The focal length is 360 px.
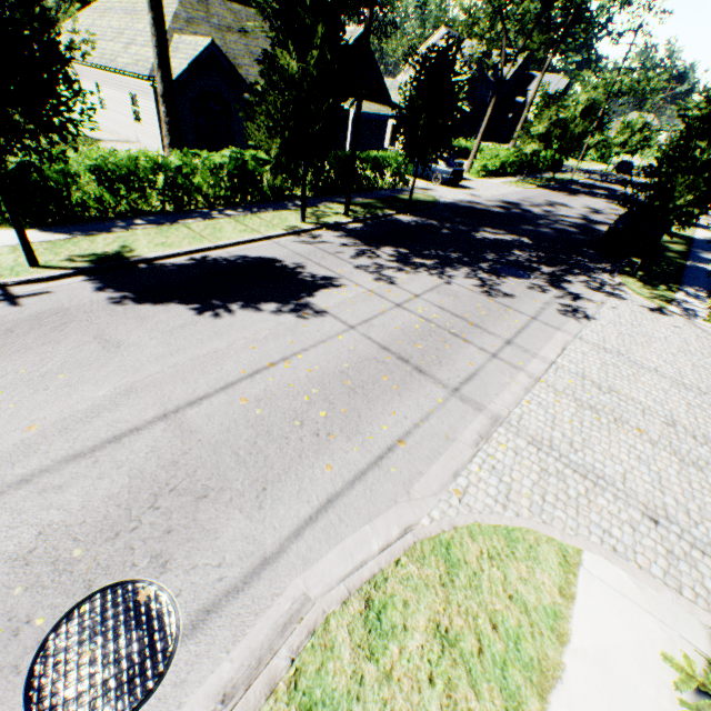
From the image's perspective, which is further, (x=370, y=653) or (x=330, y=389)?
(x=330, y=389)

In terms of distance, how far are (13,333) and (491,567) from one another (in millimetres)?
8477

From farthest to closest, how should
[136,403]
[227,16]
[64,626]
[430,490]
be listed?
1. [227,16]
2. [136,403]
3. [430,490]
4. [64,626]

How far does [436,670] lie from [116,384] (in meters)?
5.72

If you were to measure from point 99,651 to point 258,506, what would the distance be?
5.96ft

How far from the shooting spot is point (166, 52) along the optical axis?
1250 cm

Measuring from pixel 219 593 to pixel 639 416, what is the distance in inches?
300

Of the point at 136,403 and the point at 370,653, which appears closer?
the point at 370,653

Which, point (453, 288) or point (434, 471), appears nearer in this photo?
point (434, 471)

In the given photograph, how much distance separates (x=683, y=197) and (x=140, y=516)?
16493mm

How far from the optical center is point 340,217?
14516 millimetres

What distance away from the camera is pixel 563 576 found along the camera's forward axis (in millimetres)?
4145

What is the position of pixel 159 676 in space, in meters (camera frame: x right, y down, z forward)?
(-1.70, 2.77, 3.07)

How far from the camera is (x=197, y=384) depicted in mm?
5941

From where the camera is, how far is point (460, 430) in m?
5.90

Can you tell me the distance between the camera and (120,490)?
171 inches

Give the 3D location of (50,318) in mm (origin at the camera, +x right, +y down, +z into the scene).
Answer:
(-5874, -717, 6848)

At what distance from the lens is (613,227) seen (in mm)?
15617

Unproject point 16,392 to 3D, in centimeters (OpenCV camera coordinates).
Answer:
(-505, 55, 529)

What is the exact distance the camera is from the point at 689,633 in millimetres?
3848

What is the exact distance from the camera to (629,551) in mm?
4559

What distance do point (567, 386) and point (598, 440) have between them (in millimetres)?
1470

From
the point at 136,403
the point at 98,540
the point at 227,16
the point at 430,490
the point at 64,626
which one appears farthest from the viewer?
the point at 227,16
